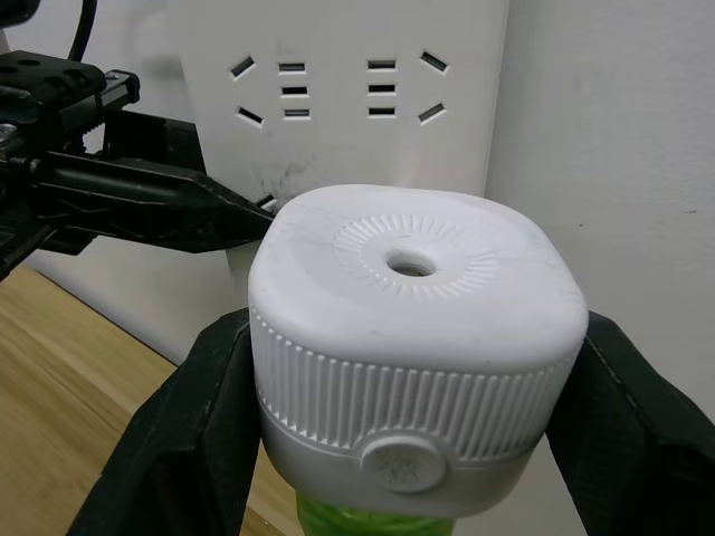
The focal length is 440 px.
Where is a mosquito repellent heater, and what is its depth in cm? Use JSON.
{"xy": [412, 336], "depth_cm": 6.1}
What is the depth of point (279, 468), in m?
0.08
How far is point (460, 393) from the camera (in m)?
0.06
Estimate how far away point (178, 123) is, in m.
0.17
